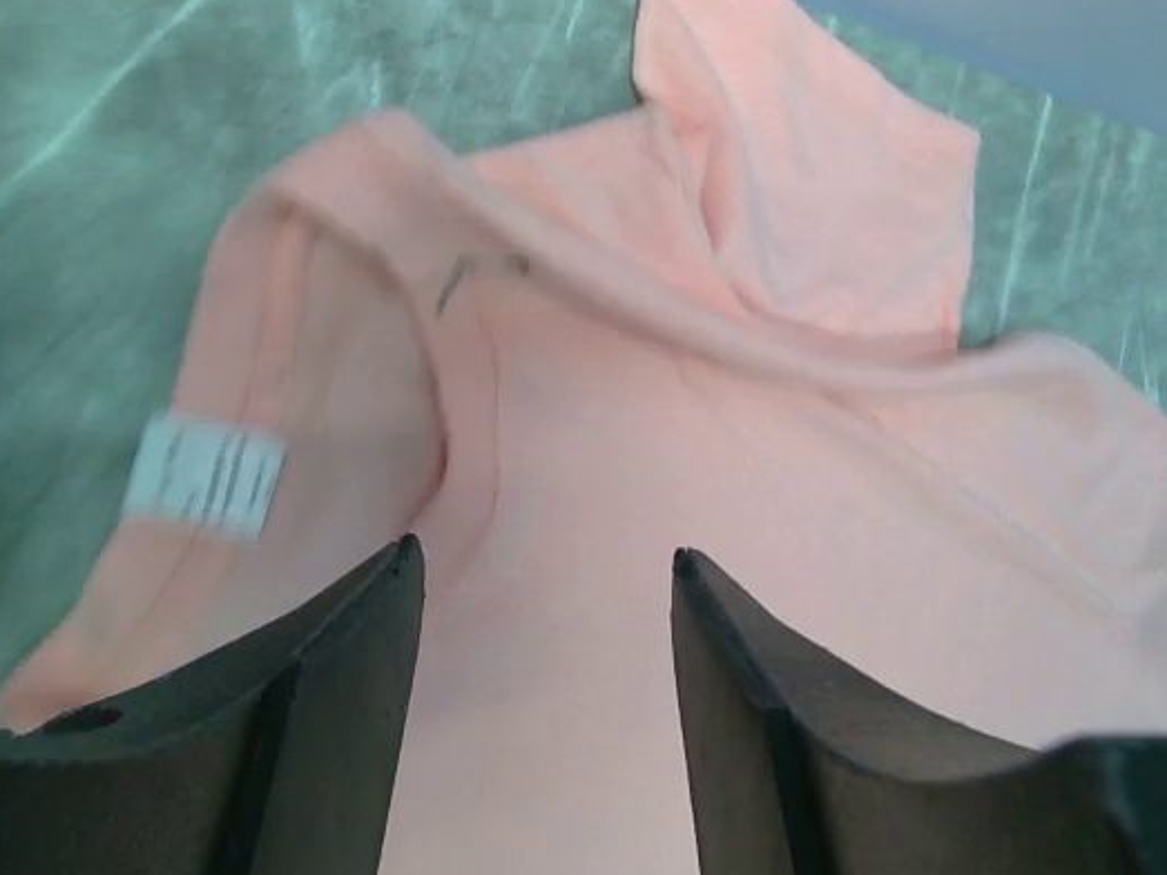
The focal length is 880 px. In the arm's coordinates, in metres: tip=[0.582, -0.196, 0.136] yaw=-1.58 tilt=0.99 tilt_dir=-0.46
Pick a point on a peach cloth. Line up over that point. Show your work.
Peach cloth: at (605, 344)
Spot straight below the gripper: (334, 513)
Error right in the image ≈ 0.090 m
Error up in the image ≈ 0.053 m
Image right, in the arm's axes = (cos(yaw), sin(yaw)) = (cos(-1.58), sin(-1.58)) = (-0.009, -1.000)
Image up, in the arm's axes = (-sin(yaw), cos(yaw)) = (1.000, -0.009)
Move = error right × image right + error up × image up = 0.090 × (-0.009, -1.000) + 0.053 × (1.000, -0.009) = (0.052, -0.090) m
Goal = tip + move = (0.582, -0.196) + (0.052, -0.090) = (0.634, -0.286) m
Length of the move = √(0.052² + (-0.090)²) = 0.104 m
Lined up before moving (within 0.02 m)? 0.104 ≥ 0.02, so no
